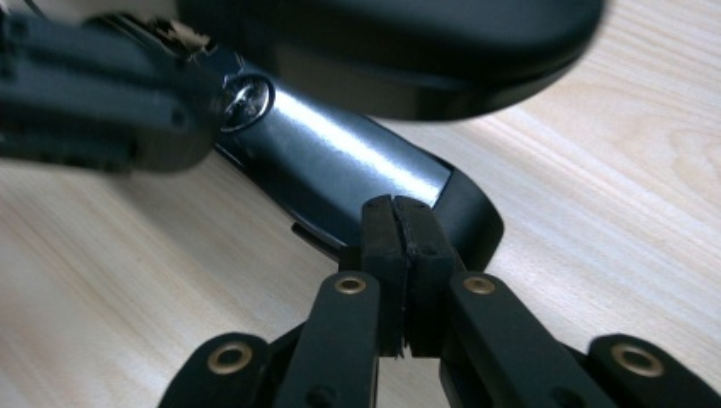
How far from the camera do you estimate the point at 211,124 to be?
0.08 metres

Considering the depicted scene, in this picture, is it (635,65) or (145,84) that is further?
(635,65)

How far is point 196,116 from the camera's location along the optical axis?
0.263 feet

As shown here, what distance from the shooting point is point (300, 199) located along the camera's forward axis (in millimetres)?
126

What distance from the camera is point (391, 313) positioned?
0.08m

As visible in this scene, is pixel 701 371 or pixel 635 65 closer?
pixel 701 371

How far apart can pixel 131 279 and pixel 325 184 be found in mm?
79

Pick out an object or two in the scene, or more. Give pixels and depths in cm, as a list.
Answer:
- metal rivet (247, 97): 13.7 cm

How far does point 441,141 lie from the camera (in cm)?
14.8

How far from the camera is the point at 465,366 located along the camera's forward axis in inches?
2.74

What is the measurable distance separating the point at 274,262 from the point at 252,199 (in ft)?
0.09

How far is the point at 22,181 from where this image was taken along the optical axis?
0.15 meters

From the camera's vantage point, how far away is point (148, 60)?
79 millimetres

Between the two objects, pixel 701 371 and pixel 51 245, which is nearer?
pixel 701 371

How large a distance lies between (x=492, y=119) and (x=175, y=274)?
13.6 cm

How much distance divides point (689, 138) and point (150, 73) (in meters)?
0.18

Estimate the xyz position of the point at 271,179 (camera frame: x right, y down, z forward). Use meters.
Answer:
(-0.031, -0.009, 0.130)

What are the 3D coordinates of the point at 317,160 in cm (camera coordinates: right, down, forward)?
(-1.5, -1.5, 12.9)
